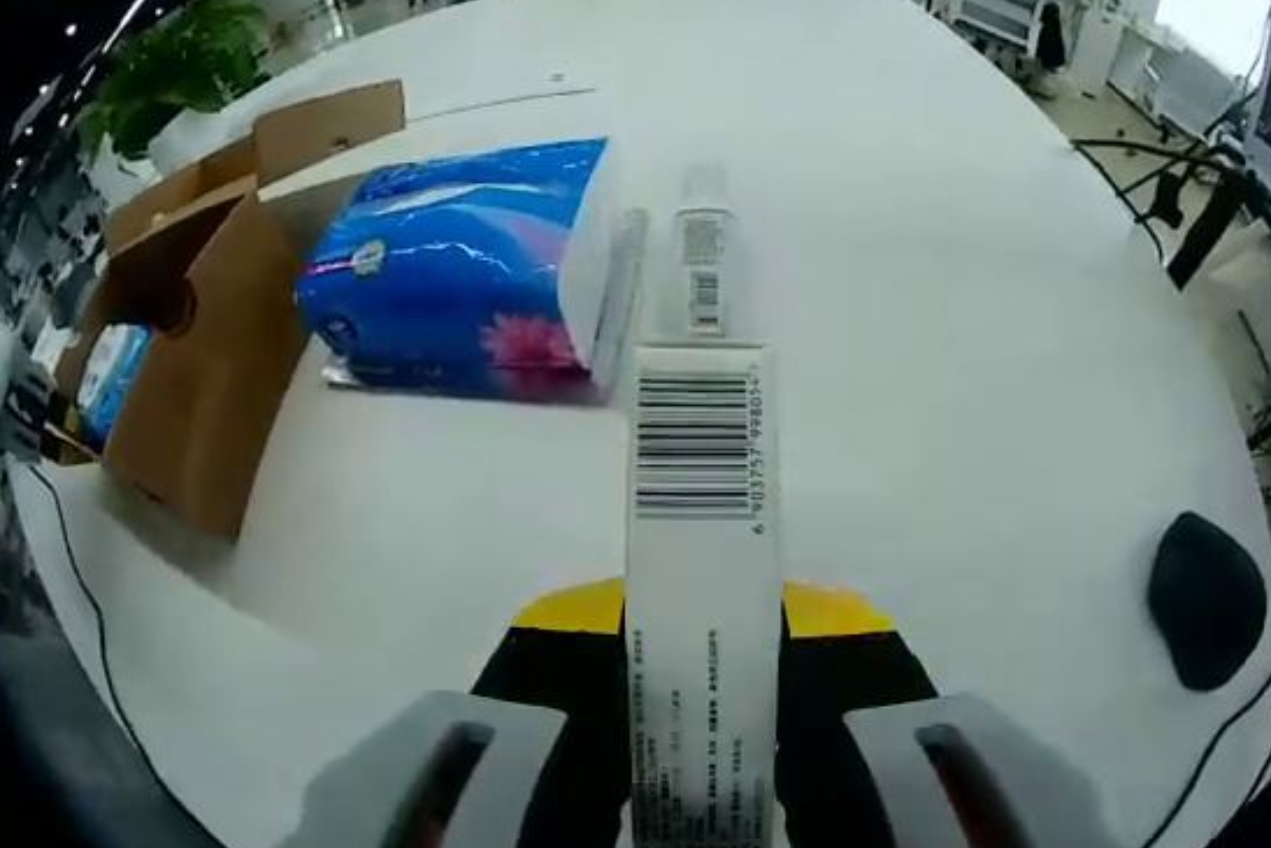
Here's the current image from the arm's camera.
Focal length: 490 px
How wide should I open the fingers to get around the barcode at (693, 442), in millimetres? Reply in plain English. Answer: I'd put it at 21 millimetres.
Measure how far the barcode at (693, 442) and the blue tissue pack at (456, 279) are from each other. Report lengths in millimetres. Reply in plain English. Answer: That's roughly 117 millimetres.
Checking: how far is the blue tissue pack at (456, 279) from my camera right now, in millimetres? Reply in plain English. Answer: Looks like 157 millimetres.
